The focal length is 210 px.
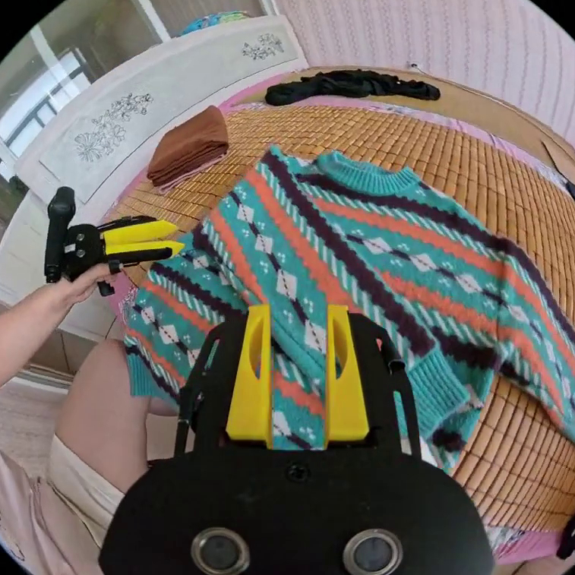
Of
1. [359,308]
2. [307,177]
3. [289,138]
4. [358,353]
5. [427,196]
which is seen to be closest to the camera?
[358,353]

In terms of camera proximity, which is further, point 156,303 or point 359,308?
point 156,303

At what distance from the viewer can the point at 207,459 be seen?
0.043 m

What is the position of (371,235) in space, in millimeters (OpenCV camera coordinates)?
(125, -79, 301)

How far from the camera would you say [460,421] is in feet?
0.496

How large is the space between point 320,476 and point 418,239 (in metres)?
0.327

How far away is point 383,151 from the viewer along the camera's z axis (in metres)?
0.412

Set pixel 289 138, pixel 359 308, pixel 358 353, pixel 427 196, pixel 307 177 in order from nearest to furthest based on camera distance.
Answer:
pixel 358 353 < pixel 359 308 < pixel 427 196 < pixel 307 177 < pixel 289 138

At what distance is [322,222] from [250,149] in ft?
1.362

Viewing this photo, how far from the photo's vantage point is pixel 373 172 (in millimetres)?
344

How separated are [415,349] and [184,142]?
0.736 m

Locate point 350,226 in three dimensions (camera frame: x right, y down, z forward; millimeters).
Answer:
(97, -96, 317)

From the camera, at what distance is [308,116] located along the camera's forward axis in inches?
22.95

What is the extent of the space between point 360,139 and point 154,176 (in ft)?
1.871

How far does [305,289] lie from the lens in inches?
11.00

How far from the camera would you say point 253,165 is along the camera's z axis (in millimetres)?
489

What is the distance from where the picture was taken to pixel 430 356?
7.72 inches

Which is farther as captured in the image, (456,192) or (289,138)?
(289,138)

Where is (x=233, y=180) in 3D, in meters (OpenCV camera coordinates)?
(-0.133, -0.264, 0.481)

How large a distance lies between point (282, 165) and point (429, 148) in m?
0.369

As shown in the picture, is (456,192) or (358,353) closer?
(358,353)

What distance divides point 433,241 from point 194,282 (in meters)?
0.386

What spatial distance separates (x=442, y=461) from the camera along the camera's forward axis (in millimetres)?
139
